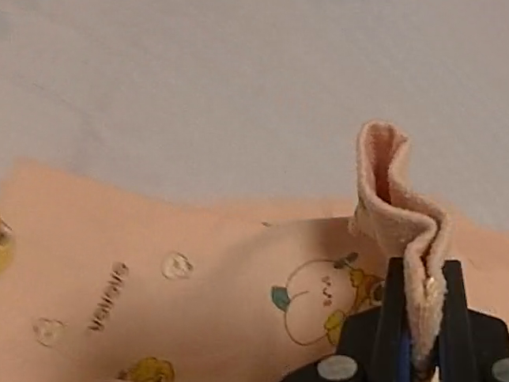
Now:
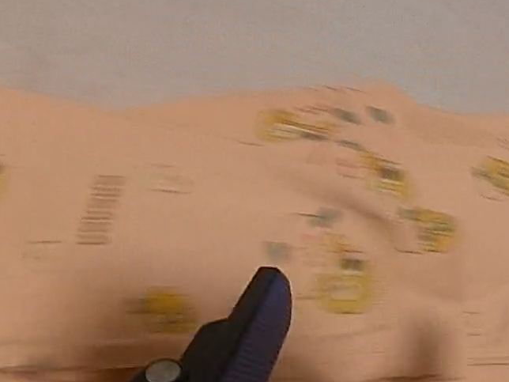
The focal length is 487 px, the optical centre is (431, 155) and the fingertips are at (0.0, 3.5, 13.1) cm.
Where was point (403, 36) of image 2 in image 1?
[459, 144]
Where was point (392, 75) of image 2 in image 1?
[448, 189]
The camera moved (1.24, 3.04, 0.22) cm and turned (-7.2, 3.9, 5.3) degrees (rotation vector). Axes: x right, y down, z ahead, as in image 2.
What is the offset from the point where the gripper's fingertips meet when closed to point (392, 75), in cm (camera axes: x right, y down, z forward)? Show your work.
In image 1: (448, 189)
Lens distortion: small
With the camera's turn undone = (448, 189) rotated by (7.2, -3.9, -5.3) degrees = (415, 128)
Parallax in y = 128 - 75 = 53 px
Pixels from centre = 128 - 155 = -27 px
Depth = (focal length * move down - pixels from centre * move ahead) / parallax = (487 * 3.04 - (-27) * 0.22) / 53 = (1480.48 - (-5.94)) / 53 = 1486.42 / 53 = 28.0 cm
Right of the camera = (x - centre x) * depth / focal length = (392 - 431) * 28.0 / 487 = -2.2 cm
Down from the camera = (y - centre y) * depth / focal length = (75 - 155) * 28.0 / 487 = -4.6 cm
From the fingertips = (right, down, depth) - fingertips = (-2.2, -4.6, 28.0) - (0.0, 3.5, 13.1) = (-2.2, -8.1, 14.9) cm
Would closing now pinch that exact spot? no
